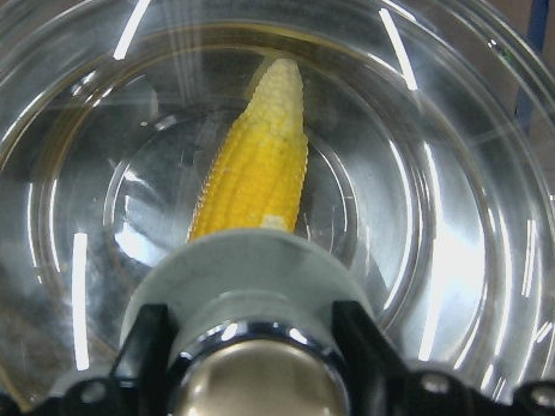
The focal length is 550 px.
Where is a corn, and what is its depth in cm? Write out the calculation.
Pixel: (254, 184)
Edges: (222, 145), (304, 168)
Size in the image = sqrt((304 - 222)^2 + (168 - 145)^2) = 85 px
Actual size: about 3.9 cm
Depth = focal length * actual size / size in the image = 550 * 3.9 / 85 = 25.2 cm
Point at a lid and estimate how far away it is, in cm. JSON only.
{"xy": [54, 155], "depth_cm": 26.4}
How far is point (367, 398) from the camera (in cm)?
11.2
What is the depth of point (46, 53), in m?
0.209
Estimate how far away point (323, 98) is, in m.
0.266
